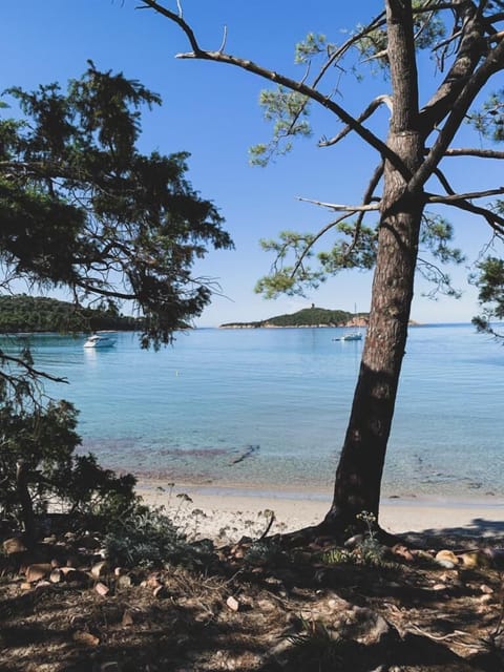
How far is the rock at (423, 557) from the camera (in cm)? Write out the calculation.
Edge pixels: (411, 554), (433, 558)
Physical size ≈ 16.3 cm
Size in the image = √((433 − 411)² + (558 − 554)²) = 22 px
Focal length ≈ 500 px
Depth = focal length × physical size ÷ size in the image = 500 × 16.3 ÷ 22 = 370.5 cm
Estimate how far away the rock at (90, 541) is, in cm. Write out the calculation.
Edge pixels: (77, 542), (100, 542)
Physical size ≈ 16.1 cm
Size in the image = 100 − 77 = 23 px
Depth = focal length × physical size ÷ size in the image = 500 × 16.1 ÷ 23 = 350.0 cm
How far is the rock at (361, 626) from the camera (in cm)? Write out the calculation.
Edge pixels: (338, 618), (397, 636)
Physical size ≈ 28.7 cm
Size in the image = √((397 − 338)² + (636 − 618)²) = 62 px
Depth = focal length × physical size ÷ size in the image = 500 × 28.7 ÷ 62 = 231.5 cm
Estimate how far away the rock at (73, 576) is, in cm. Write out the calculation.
Edge pixels: (61, 575), (89, 578)
Physical size ≈ 16.4 cm
Size in the image = √((89 − 61)² + (578 − 575)²) = 28 px
Depth = focal length × physical size ÷ size in the image = 500 × 16.4 ÷ 28 = 292.9 cm
